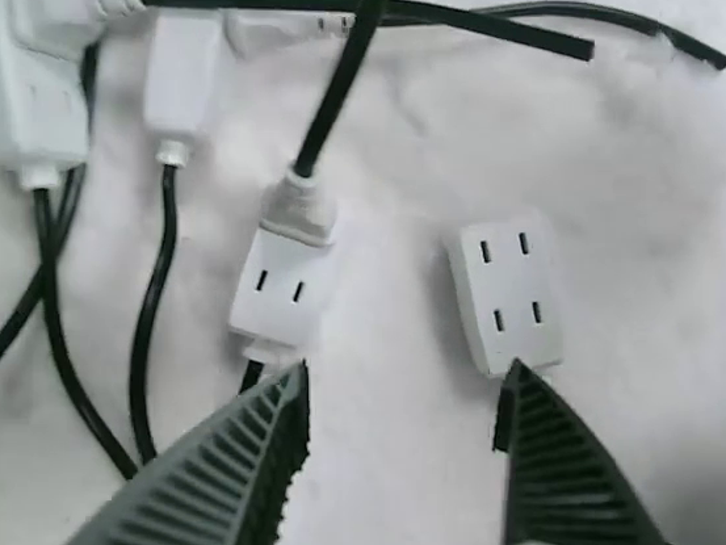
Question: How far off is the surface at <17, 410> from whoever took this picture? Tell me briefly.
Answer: About 192 mm.

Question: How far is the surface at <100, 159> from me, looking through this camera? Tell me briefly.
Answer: Approximately 187 mm.

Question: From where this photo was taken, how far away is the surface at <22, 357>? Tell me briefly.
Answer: Estimated at 191 mm.

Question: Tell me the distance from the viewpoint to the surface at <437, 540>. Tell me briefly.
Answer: Its depth is about 202 mm.

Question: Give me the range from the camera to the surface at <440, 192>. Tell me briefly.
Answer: Estimated at 190 mm.

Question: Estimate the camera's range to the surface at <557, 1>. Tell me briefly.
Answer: Roughly 185 mm from the viewpoint.

